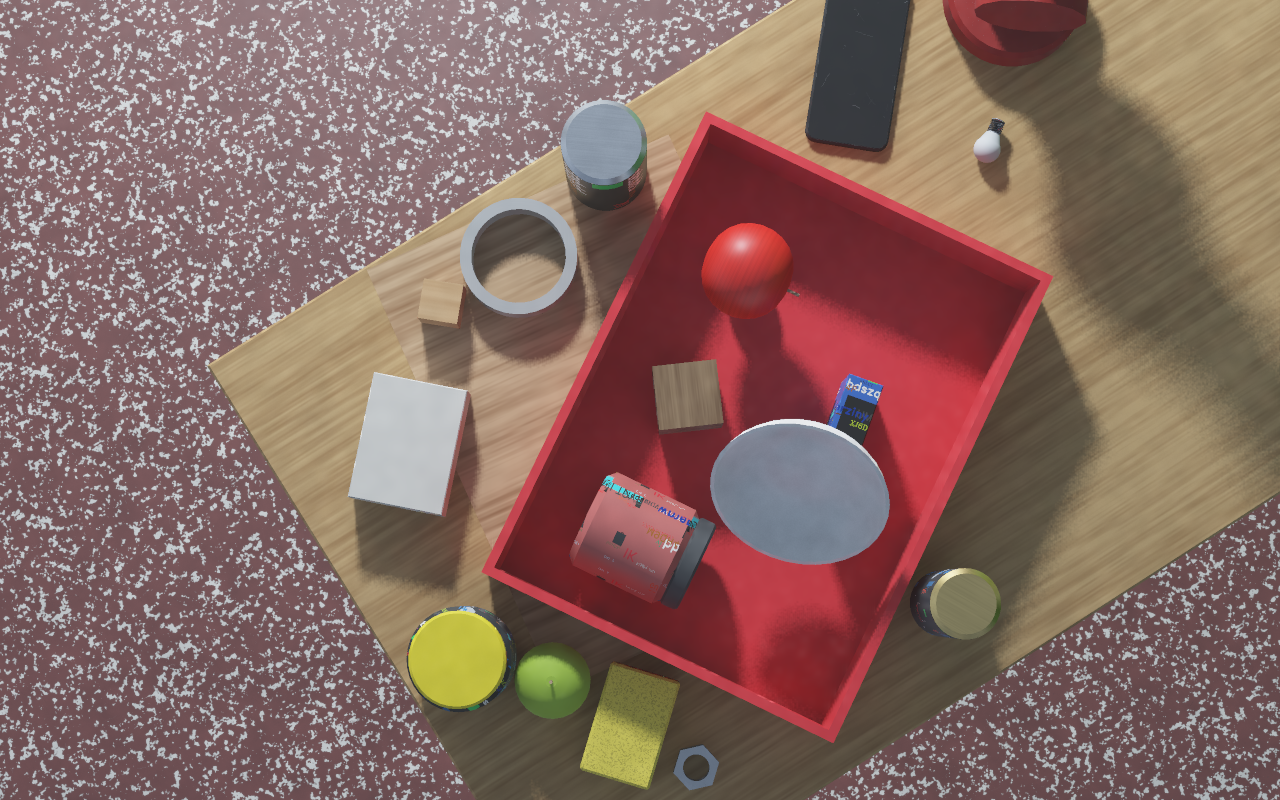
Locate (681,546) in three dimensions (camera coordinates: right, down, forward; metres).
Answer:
(0.032, 0.112, 1.719)

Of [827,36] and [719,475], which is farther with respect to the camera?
[827,36]

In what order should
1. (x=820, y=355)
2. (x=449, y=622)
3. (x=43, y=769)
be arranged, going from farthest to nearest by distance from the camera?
(x=43, y=769) > (x=820, y=355) > (x=449, y=622)

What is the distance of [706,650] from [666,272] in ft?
1.006

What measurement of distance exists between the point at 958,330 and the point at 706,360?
214 mm

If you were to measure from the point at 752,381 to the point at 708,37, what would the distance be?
105.0 centimetres

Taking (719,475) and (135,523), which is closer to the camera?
(719,475)

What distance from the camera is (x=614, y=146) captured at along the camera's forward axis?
1.705 m

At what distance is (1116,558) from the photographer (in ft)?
5.903

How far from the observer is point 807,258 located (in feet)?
5.964

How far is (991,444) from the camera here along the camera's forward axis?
1.807 metres

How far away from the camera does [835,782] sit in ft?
8.813

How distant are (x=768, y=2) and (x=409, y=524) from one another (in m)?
1.186

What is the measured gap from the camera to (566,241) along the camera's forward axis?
1798mm

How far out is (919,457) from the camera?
1804 mm

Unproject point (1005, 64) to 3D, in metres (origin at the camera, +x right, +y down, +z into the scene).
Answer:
(0.298, -0.273, 1.825)

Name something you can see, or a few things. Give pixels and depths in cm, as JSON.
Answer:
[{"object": "nut", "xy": [703, 780], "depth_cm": 176.7}, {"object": "sponge", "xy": [630, 725], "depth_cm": 175.2}]

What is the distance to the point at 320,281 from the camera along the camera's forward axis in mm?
2740
